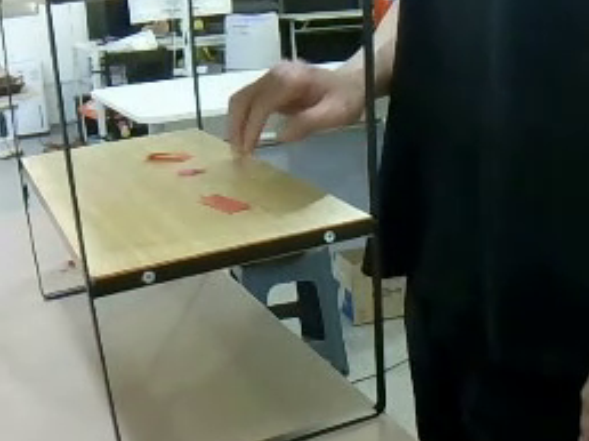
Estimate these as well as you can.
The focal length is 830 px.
[INFO] depth to the shelf located at (199, 202): 641 mm
[INFO] Euclidean the shelf located at (199, 202)–pixel (35, 293): 373 mm
[INFO] deeper of pixel (35, 293) and pixel (491, 87): pixel (35, 293)
[INFO] pixel (555, 202) to the person located at (585, 87) dist: 101 mm
[INFO] distance camera to the person located at (585, 87): 609 mm
